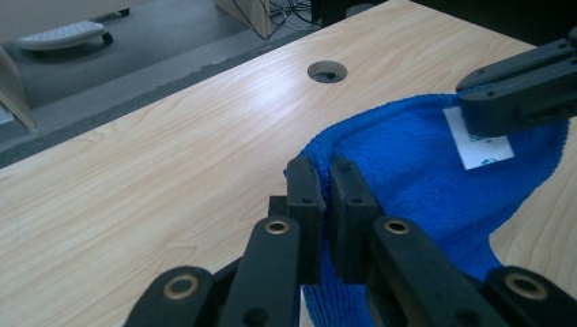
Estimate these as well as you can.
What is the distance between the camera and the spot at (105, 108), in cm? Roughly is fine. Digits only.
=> 124
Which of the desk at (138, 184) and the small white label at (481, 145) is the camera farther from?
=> desk
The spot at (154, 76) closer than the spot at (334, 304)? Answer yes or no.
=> No.
